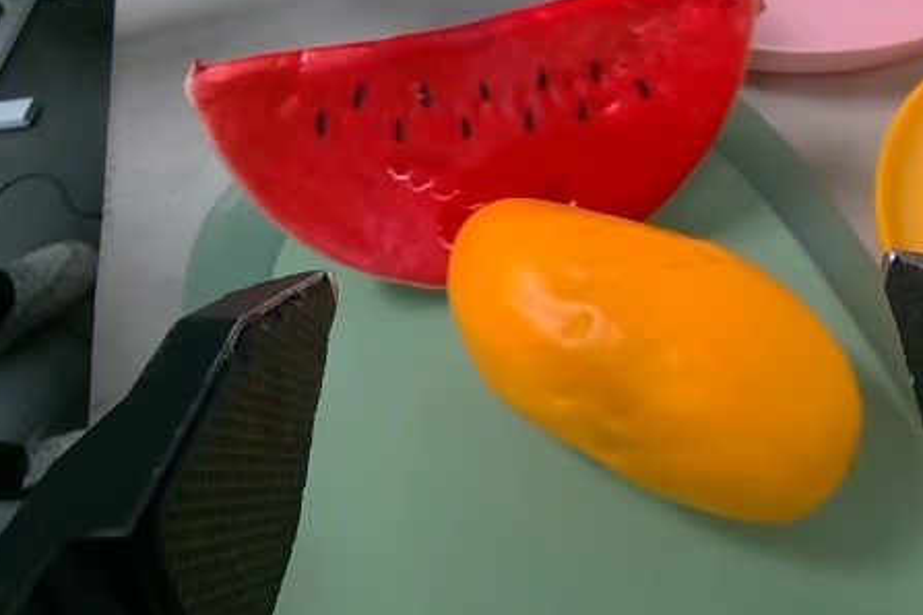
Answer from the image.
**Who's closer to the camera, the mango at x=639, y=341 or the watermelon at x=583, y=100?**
mango

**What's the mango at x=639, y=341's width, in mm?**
56

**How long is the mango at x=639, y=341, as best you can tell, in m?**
0.107

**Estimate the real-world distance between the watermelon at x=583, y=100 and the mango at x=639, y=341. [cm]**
8.5

